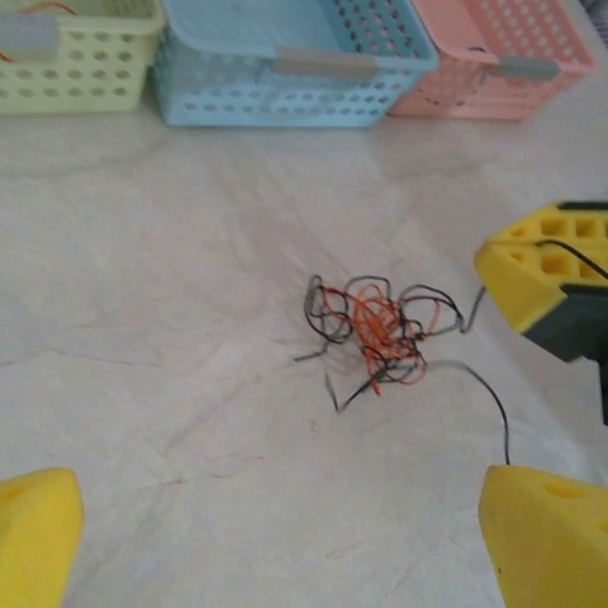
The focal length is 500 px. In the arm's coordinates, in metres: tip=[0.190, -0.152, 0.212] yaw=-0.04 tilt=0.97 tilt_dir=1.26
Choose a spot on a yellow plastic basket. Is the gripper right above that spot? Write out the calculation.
Yellow plastic basket: at (9, 56)
Where the gripper would land: (138, 533)
Gap right in the picture ~ -0.109 m
Gap up in the picture ~ 0.240 m
Picture right, in the arm's axes = (cos(yaw), sin(yaw)) = (cos(-0.04), sin(-0.04)) = (0.999, -0.040)
Picture up, in the arm's axes = (-sin(yaw), cos(yaw)) = (0.040, 0.999)
Move = gap right * picture right + gap up * picture up = -0.109 * (0.999, -0.040) + 0.240 * (0.040, 0.999) = (-0.099, 0.244) m
New position = tip + move = (0.190, -0.152) + (-0.099, 0.244) = (0.091, 0.092) m
Length of the move = sqrt((-0.099)**2 + 0.244**2) = 0.263 m
Lined up (within 0.02 m)? 0.263 >= 0.02, so no
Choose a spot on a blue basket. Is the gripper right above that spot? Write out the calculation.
Blue basket: at (240, 62)
Where the gripper would land: (138, 533)
Gap right in the picture ~ 0.020 m
Gap up in the picture ~ 0.270 m
Picture right, in the arm's axes = (cos(yaw), sin(yaw)) = (cos(-0.04), sin(-0.04)) = (0.999, -0.040)
Picture up, in the arm's axes = (-sin(yaw), cos(yaw)) = (0.040, 0.999)
Move = gap right * picture right + gap up * picture up = 0.020 * (0.999, -0.040) + 0.270 * (0.040, 0.999) = (0.031, 0.269) m
New position = tip + move = (0.190, -0.152) + (0.031, 0.269) = (0.221, 0.117) m
Length of the move = sqrt(0.031**2 + 0.269**2) = 0.271 m
Lined up (within 0.02 m)? 0.271 >= 0.02, so no
